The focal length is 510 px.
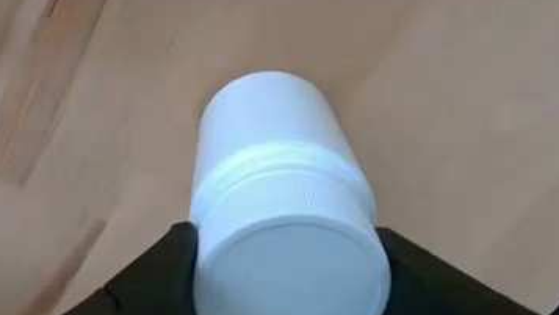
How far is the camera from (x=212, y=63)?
0.477 ft

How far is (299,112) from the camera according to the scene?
119 mm

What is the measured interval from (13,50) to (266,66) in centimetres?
7.0

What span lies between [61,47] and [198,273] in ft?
0.272

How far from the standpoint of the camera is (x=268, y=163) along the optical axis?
0.314ft

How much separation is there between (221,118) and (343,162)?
0.126ft

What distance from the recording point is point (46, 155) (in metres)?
0.148

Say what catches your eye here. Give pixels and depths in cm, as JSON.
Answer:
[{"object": "white pill bottle", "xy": [279, 240], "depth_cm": 8.3}]

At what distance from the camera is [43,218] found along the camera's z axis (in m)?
0.157

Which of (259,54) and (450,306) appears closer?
(450,306)

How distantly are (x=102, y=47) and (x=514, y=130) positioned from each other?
0.138m

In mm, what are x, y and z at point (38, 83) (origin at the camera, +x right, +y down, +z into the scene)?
(-68, -21, 137)

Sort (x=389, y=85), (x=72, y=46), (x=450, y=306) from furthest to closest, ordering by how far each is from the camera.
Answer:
(x=389, y=85), (x=72, y=46), (x=450, y=306)

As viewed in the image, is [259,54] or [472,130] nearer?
[259,54]

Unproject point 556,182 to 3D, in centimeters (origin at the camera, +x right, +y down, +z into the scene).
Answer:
(10.3, 0.9, 19.6)

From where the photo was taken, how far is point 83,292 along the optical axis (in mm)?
174

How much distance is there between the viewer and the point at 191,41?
0.141 meters

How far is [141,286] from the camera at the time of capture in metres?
0.074
